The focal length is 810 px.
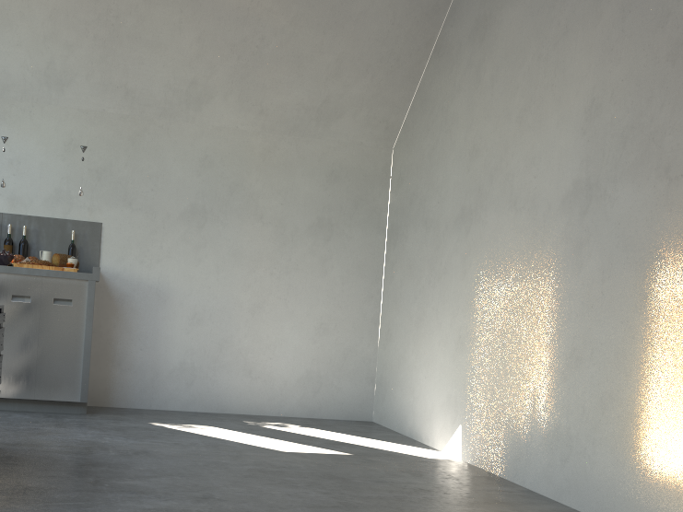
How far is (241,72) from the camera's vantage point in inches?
250

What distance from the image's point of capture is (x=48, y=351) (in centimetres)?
563

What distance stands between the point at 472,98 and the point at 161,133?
2.45m

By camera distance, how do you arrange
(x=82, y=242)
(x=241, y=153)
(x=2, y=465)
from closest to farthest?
(x=2, y=465) < (x=82, y=242) < (x=241, y=153)

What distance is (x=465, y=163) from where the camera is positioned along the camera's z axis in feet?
19.0

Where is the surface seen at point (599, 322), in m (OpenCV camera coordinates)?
(1.27, 0.34, 4.17)

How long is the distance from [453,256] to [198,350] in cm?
222

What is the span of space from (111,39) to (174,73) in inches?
21.1

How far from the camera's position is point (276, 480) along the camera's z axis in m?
4.12

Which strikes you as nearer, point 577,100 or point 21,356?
point 577,100

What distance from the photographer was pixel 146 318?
639cm

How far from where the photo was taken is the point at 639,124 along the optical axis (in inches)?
160

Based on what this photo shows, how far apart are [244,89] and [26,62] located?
167 cm

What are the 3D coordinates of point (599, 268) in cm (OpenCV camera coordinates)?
(128, 7, 422)

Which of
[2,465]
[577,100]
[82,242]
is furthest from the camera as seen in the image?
[82,242]

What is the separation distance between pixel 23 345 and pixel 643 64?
429cm

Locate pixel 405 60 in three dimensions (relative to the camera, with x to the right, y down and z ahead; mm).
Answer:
(495, -1516, 6538)

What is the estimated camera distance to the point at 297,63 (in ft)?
20.9

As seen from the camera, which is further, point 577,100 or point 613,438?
point 577,100

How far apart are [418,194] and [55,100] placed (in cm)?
293

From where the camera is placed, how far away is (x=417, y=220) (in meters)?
6.47

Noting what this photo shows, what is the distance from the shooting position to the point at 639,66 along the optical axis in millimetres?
4120

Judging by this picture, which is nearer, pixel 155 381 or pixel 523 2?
pixel 523 2
